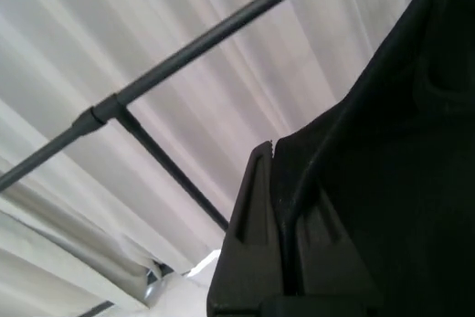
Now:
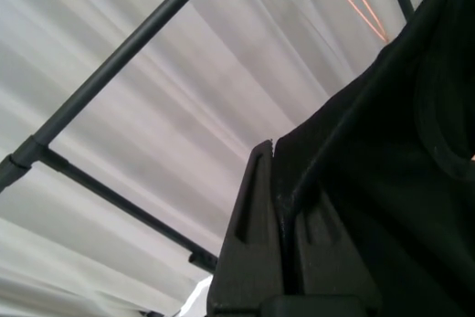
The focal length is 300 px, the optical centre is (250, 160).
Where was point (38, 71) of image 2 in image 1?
[119, 18]
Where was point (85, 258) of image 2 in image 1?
[119, 202]
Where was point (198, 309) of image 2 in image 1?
[206, 275]
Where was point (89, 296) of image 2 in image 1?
[114, 235]
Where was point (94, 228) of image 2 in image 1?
[133, 177]
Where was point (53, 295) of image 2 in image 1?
[84, 226]
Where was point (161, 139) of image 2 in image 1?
[215, 109]
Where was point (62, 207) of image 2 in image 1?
[110, 151]
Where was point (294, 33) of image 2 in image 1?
[378, 33]
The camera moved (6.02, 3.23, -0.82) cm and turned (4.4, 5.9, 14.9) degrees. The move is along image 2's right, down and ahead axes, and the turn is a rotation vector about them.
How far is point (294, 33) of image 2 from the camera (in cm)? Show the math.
Same point in image 1: (378, 33)
Lens distortion: small
With the camera's turn undone = (378, 33) rotated by (-4.4, -5.9, -14.9) degrees = (309, 40)
Parallax in x = 309 - 294 = 15 px
Pixels from centre = 309 - 250 = 59 px
Depth = (focal length * move right - pixels from centre * move ahead) / parallax = (300 * 6.02 - 59 * (-0.82)) / 15 = (1806 - (-48.38)) / 15 = 1854.38 / 15 = 123.6 cm
